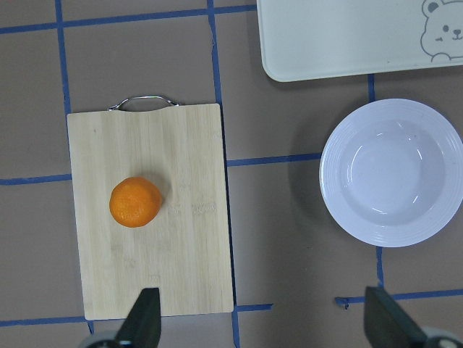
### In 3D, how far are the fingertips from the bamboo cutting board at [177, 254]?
Distance from the claw tips to the bamboo cutting board at [177, 254] is estimated at 399 millimeters.

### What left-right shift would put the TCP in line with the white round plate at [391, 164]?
Taken left-right from the claw, the white round plate at [391, 164] is located 235 millimeters to the right.

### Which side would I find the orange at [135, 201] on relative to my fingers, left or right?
In this image, the orange at [135, 201] sits on the gripper's left.

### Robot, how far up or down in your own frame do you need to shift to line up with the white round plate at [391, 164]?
Viewed through the wrist-mounted camera, the white round plate at [391, 164] is displaced vertically from the gripper's boresight by 32 millimeters up.

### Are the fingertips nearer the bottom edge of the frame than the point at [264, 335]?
No.

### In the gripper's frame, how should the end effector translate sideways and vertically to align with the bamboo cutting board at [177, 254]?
The in-plane displacement from the gripper axis to the bamboo cutting board at [177, 254] amounts to 105 millimeters to the left and 112 millimeters down.

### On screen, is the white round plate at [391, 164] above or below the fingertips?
In the image, the white round plate at [391, 164] is above the fingertips.

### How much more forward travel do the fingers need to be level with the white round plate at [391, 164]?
In the pointing direction, the distance still to close between the jaws and the white round plate at [391, 164] is 378 millimeters.

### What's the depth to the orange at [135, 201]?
The estimated depth of the orange at [135, 201] from the camera is 465 millimeters.

